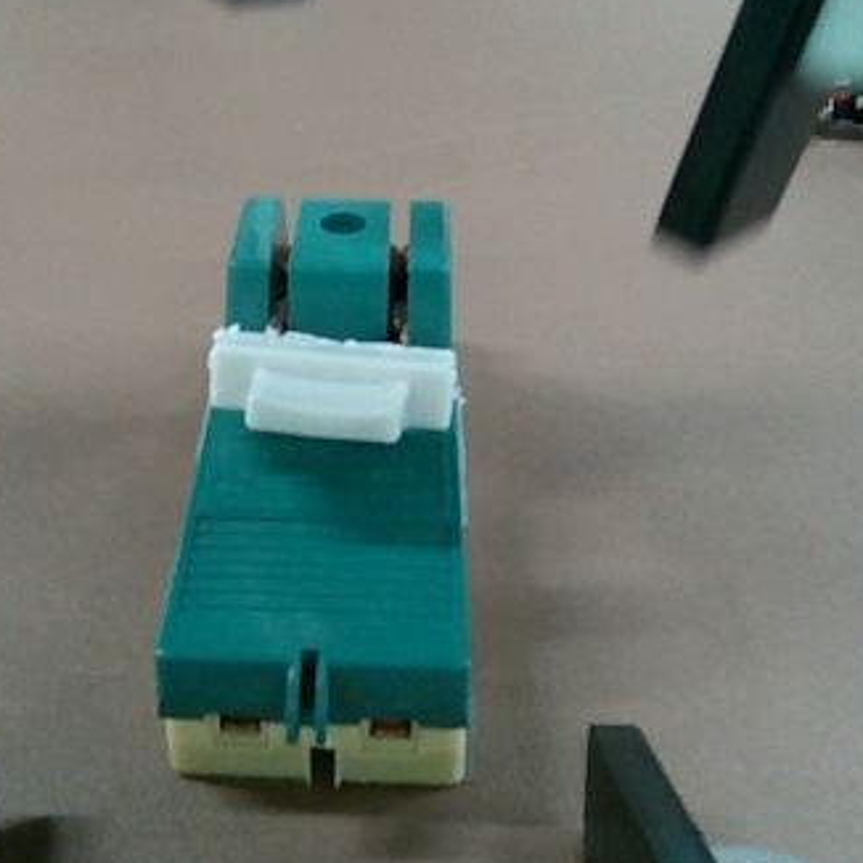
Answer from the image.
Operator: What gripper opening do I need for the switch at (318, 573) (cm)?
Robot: 4.3 centimeters
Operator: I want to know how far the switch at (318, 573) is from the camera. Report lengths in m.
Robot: 0.149 meters
